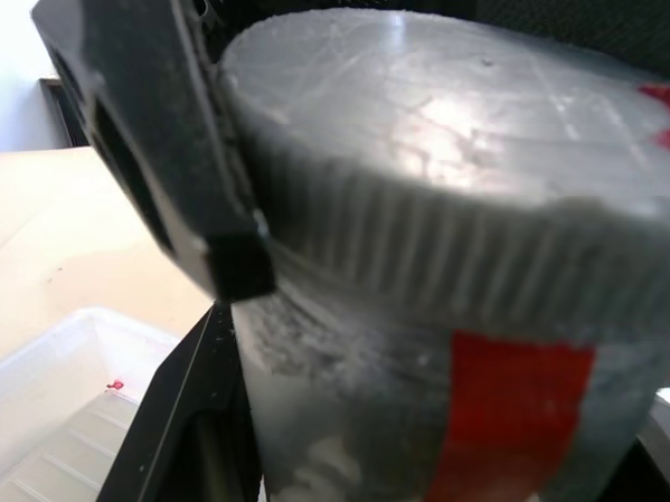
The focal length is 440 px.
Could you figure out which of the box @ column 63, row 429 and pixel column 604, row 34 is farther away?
the box @ column 63, row 429

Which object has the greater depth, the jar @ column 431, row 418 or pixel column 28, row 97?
pixel column 28, row 97

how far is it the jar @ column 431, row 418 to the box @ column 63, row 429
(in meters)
approx. 0.207 m

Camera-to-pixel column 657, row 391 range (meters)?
approx. 0.060 m

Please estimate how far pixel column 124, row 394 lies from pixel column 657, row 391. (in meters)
approx. 0.225 m

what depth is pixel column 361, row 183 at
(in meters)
approx. 0.045 m

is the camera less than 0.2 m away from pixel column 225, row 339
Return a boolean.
true

